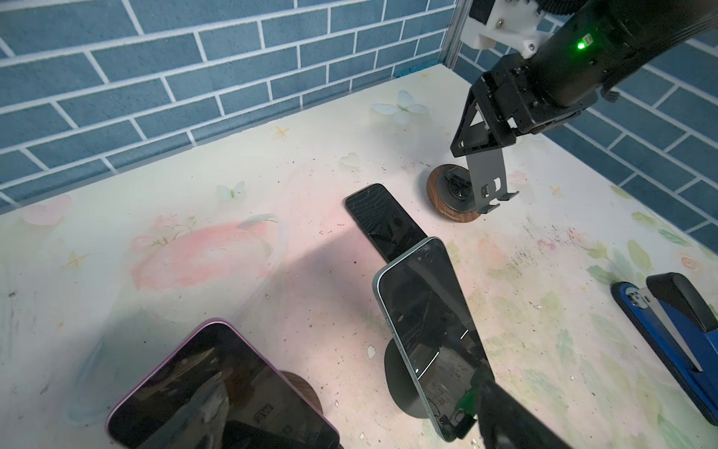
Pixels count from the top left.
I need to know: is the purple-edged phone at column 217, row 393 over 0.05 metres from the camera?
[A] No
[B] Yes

[B]

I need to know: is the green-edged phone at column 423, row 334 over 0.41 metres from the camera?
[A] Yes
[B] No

[B]

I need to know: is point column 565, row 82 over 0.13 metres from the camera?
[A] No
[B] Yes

[B]

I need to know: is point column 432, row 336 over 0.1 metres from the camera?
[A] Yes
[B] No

[A]

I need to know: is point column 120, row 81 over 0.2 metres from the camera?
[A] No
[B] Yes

[B]

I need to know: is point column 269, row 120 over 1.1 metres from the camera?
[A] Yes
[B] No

[B]

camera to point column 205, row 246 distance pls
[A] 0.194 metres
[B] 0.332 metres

[B]

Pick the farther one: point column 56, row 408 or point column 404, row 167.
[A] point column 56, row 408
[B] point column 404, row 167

[B]

